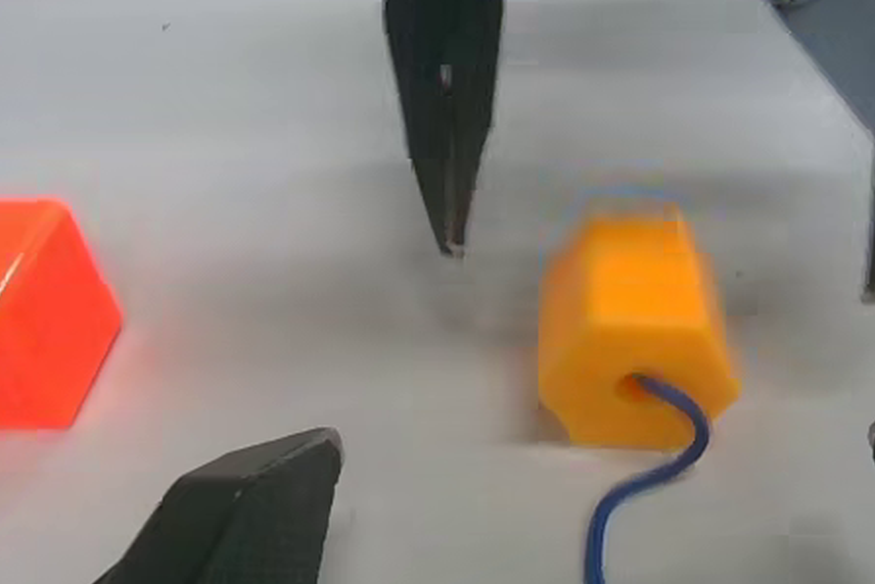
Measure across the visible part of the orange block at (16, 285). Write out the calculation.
Physical span ≈ 3.8 cm
Edge pixels: (16, 200), (16, 428)
Apparent span = 428 - 200 = 228 px
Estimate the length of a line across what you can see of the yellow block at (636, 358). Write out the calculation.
Physical span ≈ 3.9 cm
Edge pixels: (625, 214), (644, 448)
Apparent span = √((644 - 625)² + (448 - 214)²) = 235 px
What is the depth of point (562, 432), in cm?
13.3
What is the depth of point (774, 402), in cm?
13.8
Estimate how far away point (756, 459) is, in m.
0.129
